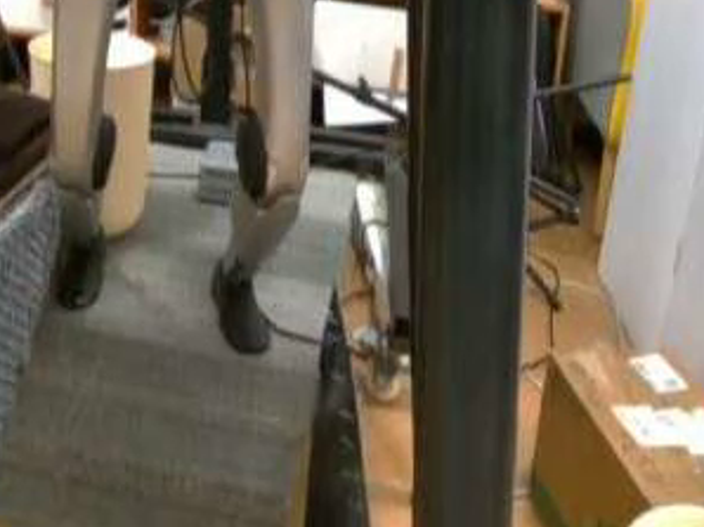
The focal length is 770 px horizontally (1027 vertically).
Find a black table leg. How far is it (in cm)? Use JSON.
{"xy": [471, 334], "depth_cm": 32.8}
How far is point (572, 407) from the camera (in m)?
1.060
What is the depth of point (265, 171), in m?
1.053
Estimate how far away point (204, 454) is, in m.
1.024
